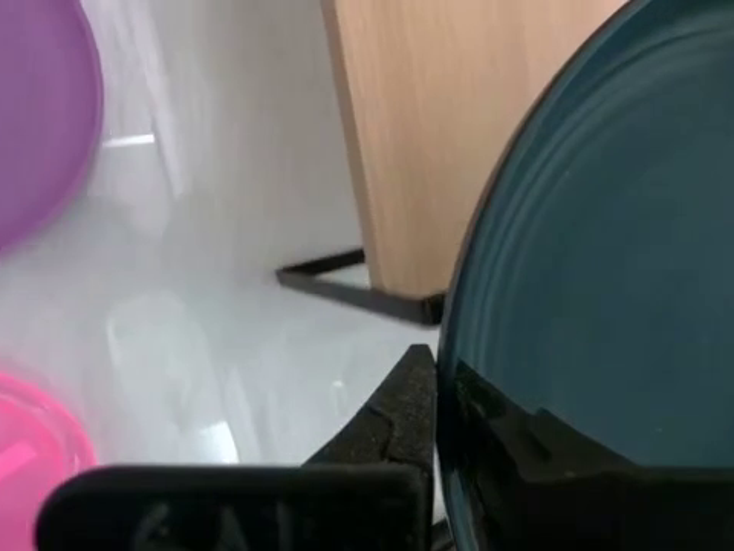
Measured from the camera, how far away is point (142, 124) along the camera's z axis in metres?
0.28

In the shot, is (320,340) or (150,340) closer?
(150,340)

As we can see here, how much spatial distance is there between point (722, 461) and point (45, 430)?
0.31 meters

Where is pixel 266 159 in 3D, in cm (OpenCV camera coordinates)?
(-6.3, -7.3, 31.9)

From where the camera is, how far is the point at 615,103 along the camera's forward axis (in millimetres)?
117

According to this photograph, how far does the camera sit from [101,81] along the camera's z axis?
0.27 meters

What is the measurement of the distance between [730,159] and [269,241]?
0.832 feet

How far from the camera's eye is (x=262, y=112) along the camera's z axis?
314mm

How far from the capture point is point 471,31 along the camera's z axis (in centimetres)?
21.0

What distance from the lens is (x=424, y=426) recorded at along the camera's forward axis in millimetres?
70

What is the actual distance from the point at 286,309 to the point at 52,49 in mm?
191

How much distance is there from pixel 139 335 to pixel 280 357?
0.09 metres

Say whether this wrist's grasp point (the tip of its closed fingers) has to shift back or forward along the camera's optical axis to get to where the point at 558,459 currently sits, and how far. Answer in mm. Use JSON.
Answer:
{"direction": "back", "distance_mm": 49}

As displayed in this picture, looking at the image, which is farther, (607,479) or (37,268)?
(37,268)

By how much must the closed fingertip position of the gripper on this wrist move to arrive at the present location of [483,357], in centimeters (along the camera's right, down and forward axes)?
(1.3, 0.0, 1.0)

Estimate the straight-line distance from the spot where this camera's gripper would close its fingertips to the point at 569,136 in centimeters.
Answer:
6.1

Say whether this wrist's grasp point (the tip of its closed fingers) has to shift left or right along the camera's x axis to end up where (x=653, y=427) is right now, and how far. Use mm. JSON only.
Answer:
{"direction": "right", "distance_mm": 69}

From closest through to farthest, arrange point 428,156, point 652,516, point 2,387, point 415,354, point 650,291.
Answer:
1. point 652,516
2. point 415,354
3. point 650,291
4. point 428,156
5. point 2,387

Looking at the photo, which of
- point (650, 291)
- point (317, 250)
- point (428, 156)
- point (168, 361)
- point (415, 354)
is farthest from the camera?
point (317, 250)

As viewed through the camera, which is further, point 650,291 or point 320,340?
point 320,340

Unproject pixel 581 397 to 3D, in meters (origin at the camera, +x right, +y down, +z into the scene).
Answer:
(0.058, 0.033, 0.132)

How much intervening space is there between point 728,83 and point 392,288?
0.418 ft

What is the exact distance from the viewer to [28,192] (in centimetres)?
25.9

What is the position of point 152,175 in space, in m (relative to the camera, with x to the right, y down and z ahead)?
(-0.122, -0.057, 0.287)

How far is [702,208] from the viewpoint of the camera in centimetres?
13.2

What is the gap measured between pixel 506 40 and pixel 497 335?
159 millimetres

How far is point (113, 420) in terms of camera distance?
293 mm
